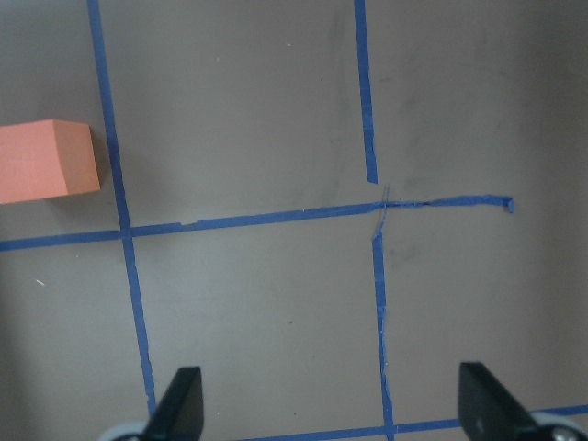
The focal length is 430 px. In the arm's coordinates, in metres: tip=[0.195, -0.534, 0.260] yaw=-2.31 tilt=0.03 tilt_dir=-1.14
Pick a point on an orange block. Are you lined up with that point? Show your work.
Orange block: at (48, 161)
Where the gripper would land: (307, 260)
Offset right in the picture ≈ -0.212 m
Offset up in the picture ≈ 0.098 m
Picture right, in the arm's axes = (cos(yaw), sin(yaw)) = (cos(-2.31), sin(-2.31)) = (-0.674, -0.739)
Picture up, in the arm's axes = (-sin(yaw), cos(yaw)) = (0.739, -0.674)
Move = offset right * picture right + offset up * picture up = -0.212 * (-0.674, -0.739) + 0.098 * (0.739, -0.674) = (0.215, 0.091) m
Goal = tip + move = (0.195, -0.534) + (0.215, 0.091) = (0.410, -0.443) m
Length of the move = sqrt(0.215^2 + 0.091^2) = 0.233 m
Lined up (within 0.02 m)? 0.233 >= 0.02, so no
